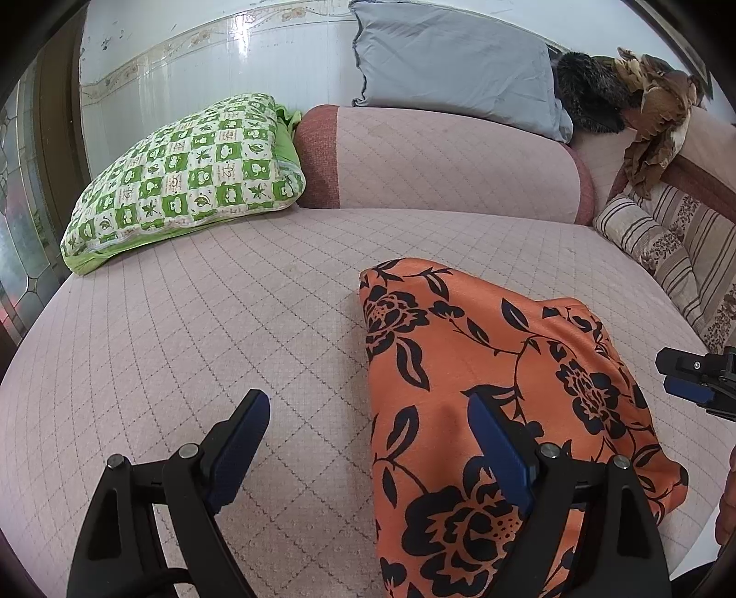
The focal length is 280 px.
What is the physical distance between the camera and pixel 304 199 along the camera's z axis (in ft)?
1.79

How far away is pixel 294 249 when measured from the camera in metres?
0.38

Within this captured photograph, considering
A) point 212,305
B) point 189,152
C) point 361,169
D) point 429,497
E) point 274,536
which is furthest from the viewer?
point 361,169

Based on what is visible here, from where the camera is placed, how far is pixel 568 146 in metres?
0.63

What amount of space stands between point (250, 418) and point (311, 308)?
0.652 feet

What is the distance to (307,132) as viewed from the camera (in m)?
0.50

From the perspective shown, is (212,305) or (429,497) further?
(212,305)

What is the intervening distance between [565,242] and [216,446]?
0.62m

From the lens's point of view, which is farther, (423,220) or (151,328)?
(423,220)

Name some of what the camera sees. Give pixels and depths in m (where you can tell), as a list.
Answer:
- pink bolster (437, 166): 0.511 m
- grey pillow (451, 64)
- pink quilted bed (183, 322): 0.262 m
- green checked pillow (183, 175): 0.345 m

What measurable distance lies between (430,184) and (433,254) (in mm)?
243

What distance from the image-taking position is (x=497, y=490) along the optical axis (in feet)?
0.34

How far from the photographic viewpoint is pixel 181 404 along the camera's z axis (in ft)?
0.62

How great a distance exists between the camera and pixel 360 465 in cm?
16.9

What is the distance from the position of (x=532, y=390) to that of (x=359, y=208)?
46.8 centimetres

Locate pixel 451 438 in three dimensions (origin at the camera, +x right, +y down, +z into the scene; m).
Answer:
(0.041, 0.058, 0.122)

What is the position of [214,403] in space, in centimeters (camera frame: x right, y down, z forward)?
(-12.2, 6.9, 19.5)

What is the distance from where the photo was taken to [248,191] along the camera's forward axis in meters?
0.39
